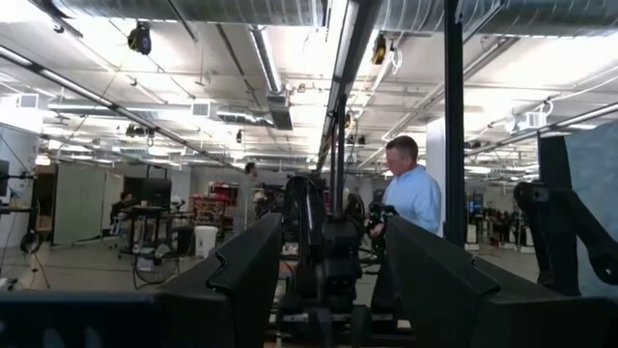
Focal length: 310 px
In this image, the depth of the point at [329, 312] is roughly 0.50 m.
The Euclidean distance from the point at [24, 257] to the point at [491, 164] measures 6.61 m.
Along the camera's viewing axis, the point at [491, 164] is 5.01 m out.
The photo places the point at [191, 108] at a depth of 4.69 m.
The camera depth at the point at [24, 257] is 3.76 m.
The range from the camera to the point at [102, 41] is 3.41 m.
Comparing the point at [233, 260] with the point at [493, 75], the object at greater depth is the point at [493, 75].
